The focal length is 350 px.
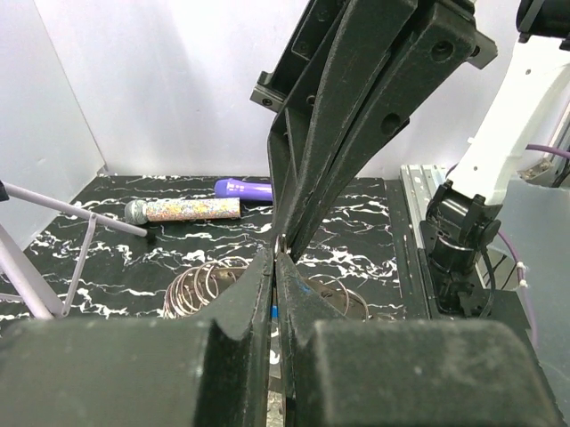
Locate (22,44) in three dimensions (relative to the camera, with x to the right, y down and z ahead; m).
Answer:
(-0.486, -0.328, 0.655)

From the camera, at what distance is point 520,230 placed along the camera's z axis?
60.9cm

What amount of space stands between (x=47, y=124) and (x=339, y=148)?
2.588 ft

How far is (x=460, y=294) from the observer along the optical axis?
0.506 metres

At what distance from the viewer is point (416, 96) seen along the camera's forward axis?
5.47 inches

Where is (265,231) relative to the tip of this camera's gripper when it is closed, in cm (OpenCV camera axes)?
(-2.2, 1.1, 51.1)

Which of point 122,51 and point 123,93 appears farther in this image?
point 123,93

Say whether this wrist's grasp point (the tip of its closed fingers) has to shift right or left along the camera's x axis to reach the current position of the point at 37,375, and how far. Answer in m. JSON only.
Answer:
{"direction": "left", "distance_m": 0.019}

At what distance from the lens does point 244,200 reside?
73.7 cm

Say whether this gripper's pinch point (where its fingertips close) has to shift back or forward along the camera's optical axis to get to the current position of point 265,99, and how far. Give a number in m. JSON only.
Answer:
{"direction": "forward", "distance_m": 0.045}

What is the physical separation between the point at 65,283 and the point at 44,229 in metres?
0.190

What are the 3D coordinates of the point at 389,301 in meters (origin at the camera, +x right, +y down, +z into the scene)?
(0.166, 0.127, 0.519)

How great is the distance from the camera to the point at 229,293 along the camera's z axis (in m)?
0.096

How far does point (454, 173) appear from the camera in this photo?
1.545 ft

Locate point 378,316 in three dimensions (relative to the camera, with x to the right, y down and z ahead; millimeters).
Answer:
(144, 144, 500)

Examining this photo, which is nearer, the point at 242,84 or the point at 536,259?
the point at 536,259

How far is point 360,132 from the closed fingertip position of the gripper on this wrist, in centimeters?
6.4

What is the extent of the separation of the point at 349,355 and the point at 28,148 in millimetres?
839

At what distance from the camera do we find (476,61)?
150 mm

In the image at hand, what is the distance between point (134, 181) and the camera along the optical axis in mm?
839

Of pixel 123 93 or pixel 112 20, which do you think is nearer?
pixel 112 20

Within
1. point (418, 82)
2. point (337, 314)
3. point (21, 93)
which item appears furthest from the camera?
point (21, 93)

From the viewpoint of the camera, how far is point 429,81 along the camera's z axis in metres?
0.134

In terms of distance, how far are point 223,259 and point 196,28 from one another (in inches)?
16.85

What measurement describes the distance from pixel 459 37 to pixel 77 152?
883mm

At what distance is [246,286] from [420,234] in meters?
0.580

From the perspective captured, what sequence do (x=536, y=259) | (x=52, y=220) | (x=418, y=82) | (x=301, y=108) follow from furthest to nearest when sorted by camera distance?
(x=52, y=220)
(x=536, y=259)
(x=301, y=108)
(x=418, y=82)
